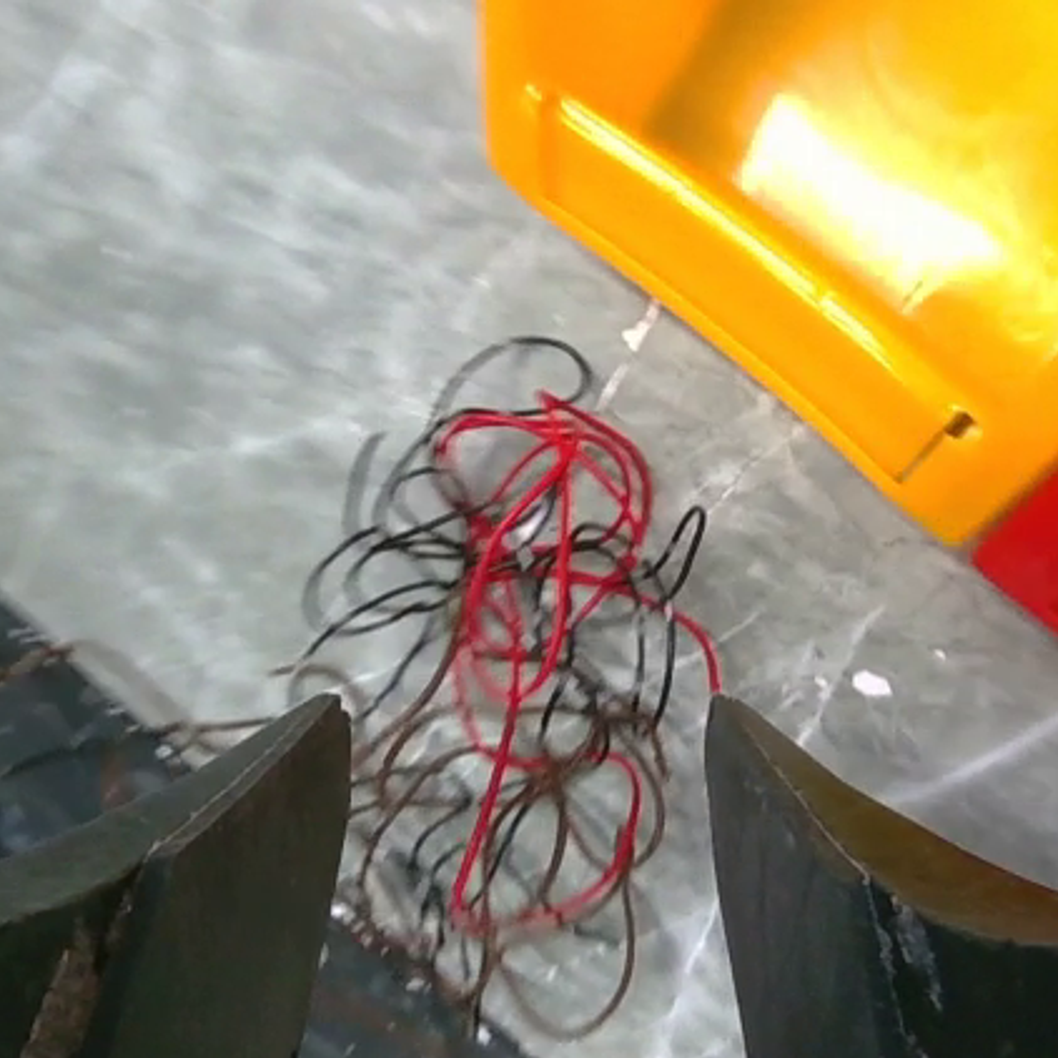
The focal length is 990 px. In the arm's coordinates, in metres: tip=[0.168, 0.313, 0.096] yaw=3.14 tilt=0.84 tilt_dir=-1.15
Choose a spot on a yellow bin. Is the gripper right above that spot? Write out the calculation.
Yellow bin: pixel (956, 219)
Where the gripper would land: (694, 633)
Gap right in the image ≈ 0.052 m
Gap up in the image ≈ 0.086 m
Image right, in the arm's axes = (cos(yaw), sin(yaw)) = (cos(3.14), sin(3.14)) = (-1.000, 0.002)
Image up, in the arm's axes = (-sin(yaw), cos(yaw)) = (-0.002, -1.000)
Move = gap right × image right + gap up × image up = 0.052 × (-1.000, 0.002) + 0.086 × (-0.002, -1.000) = (-0.052, -0.086) m
Goal = tip + move = (0.168, 0.313) + (-0.052, -0.086) = (0.116, 0.227) m
Distance to move = √((-0.052)² + (-0.086)²) = 0.100 m
Lined up (within 0.02 m)? 0.100 ≥ 0.02, so no
